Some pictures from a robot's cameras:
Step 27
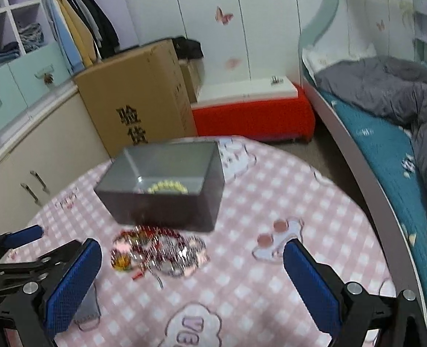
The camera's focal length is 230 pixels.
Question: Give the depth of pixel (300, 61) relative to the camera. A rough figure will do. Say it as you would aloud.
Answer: One hundred thirty-eight centimetres.

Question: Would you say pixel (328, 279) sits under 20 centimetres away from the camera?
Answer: Yes.

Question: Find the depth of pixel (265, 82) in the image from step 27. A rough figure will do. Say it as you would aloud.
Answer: One hundred forty-three centimetres.

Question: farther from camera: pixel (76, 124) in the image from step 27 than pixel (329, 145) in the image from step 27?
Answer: No.

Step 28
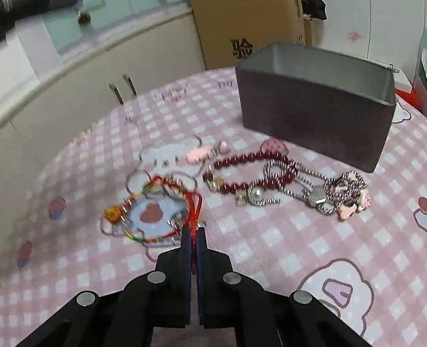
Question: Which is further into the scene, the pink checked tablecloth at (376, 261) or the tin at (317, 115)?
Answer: The tin.

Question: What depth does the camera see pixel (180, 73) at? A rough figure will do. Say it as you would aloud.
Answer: Ninety-four centimetres.

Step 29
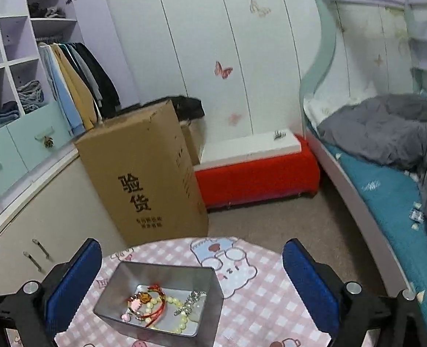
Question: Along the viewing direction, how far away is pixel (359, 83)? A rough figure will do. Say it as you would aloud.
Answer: One hundred thirty-one centimetres.

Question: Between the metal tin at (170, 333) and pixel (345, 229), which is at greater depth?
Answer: Pixel (345, 229).

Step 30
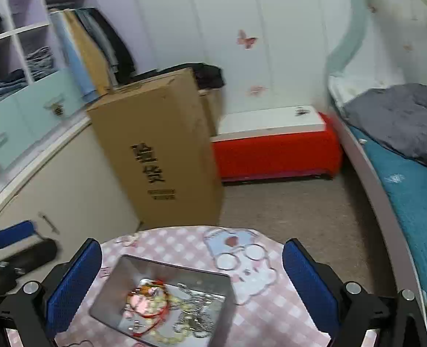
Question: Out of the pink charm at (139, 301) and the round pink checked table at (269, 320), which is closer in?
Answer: The round pink checked table.

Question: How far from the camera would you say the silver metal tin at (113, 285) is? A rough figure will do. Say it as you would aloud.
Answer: Twenty-three centimetres.

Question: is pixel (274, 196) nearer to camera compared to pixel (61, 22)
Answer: No.

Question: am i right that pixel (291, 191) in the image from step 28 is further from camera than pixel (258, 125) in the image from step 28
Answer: No.

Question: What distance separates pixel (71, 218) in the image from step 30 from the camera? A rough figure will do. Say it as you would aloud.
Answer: Seventy-nine centimetres.

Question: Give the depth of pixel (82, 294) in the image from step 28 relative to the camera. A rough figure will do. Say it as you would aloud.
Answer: Six centimetres.

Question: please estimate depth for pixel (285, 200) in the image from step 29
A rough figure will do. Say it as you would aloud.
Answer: One hundred forty-seven centimetres.

